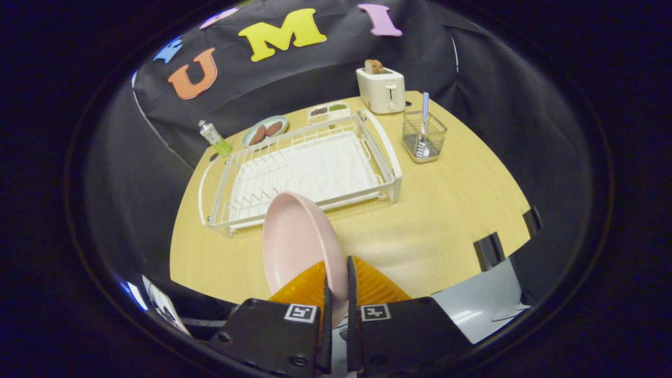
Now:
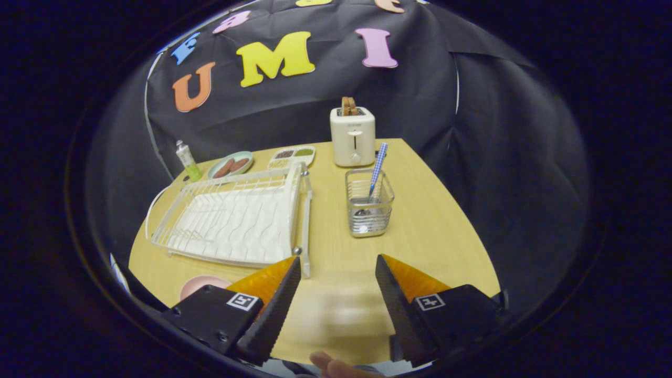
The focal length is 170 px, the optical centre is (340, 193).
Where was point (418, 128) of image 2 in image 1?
[426, 84]
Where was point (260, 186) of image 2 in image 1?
[311, 139]
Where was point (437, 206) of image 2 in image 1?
[465, 141]
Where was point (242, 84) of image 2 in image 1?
[253, 59]
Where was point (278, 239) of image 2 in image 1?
[358, 174]
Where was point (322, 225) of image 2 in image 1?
hidden
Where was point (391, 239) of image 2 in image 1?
[444, 163]
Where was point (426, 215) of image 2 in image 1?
[460, 147]
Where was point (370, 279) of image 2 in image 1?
[443, 195]
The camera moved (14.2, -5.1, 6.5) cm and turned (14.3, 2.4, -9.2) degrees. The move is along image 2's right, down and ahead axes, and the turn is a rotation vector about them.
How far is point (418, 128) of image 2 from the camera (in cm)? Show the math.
In image 1: (426, 84)
Lens distortion: too large to triangulate
Depth by eye ≈ 72.8 cm
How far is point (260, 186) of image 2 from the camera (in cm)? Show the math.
In image 1: (311, 139)
Lens distortion: too large to triangulate
Depth by eye ≈ 44.8 cm
